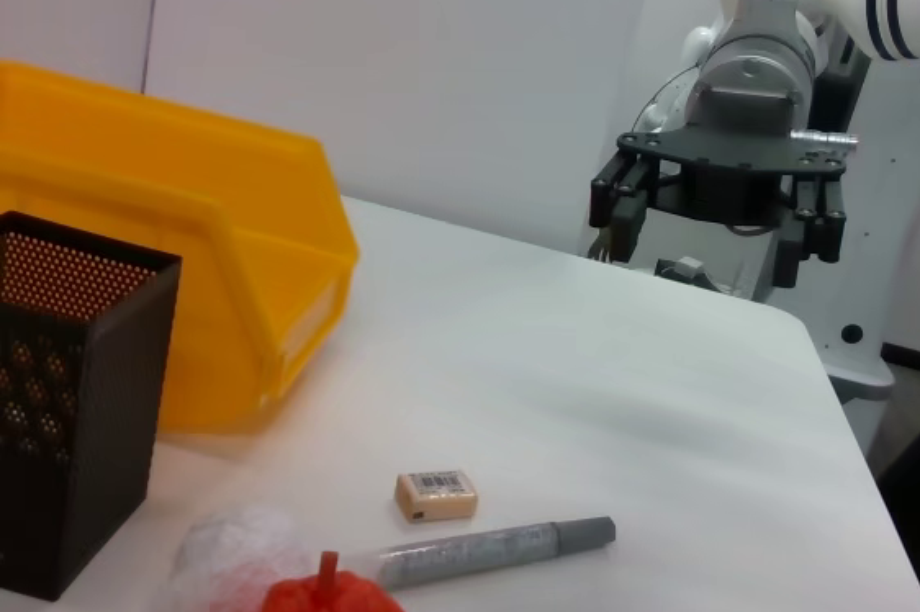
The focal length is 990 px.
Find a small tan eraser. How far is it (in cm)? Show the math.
Location: (428, 495)
Edges: (397, 499), (475, 493)
Size in pixels = √((475 - 397)² + (499 - 493)²) = 78 px
True size ≈ 3.5 cm
Distance from the camera = focal length × true size / size in pixels = 990 × 3.5 / 78 = 44.4 cm
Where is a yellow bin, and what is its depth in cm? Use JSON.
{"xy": [252, 285], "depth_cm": 43.3}
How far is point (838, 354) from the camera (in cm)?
214.4
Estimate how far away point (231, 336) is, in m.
0.442
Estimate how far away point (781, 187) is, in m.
0.452
